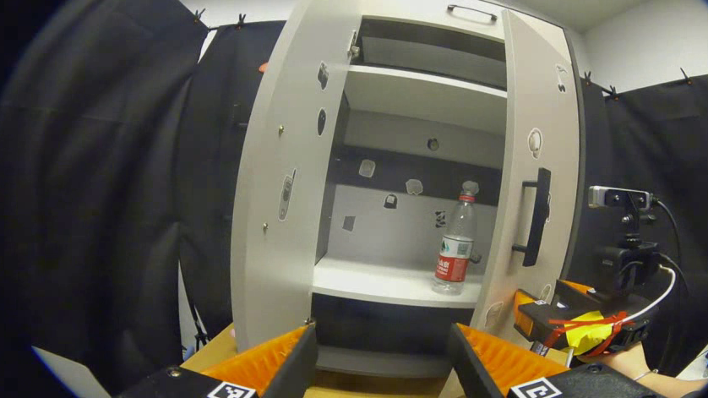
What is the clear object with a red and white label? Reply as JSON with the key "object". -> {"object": "plastic bottle"}
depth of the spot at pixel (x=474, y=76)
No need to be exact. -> 63 cm
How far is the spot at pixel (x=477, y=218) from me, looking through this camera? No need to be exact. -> 69 cm
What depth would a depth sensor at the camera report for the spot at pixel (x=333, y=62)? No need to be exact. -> 35 cm
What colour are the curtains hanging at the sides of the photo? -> The curtains are black.
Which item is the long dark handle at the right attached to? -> The long dark handle is attached to the open right-hand door of the cabinet.
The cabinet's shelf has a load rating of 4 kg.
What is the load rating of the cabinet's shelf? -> The shelf's load rating is 4 kg.
